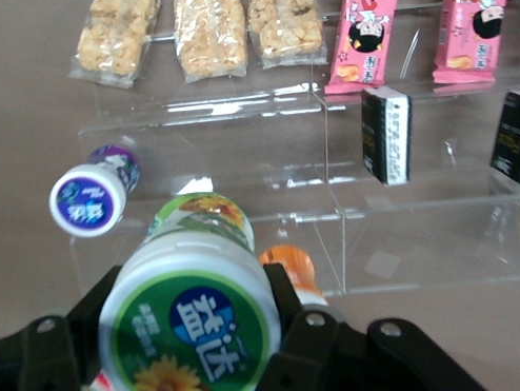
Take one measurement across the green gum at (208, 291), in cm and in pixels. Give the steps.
Actual span ≈ 4.7 cm
Edges: (111, 291), (272, 291)
Span in the image = 272 - 111 = 161 px
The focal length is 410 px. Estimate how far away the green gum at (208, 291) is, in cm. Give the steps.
Depth = focal length × actual span / span in the image = 410 × 4.7 / 161 = 12.0 cm
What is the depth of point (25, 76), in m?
0.459
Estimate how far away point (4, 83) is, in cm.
46.1
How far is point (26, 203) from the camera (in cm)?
49.5
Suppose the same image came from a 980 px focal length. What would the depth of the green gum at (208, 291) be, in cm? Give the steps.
Depth = focal length × actual span / span in the image = 980 × 4.7 / 161 = 28.6 cm
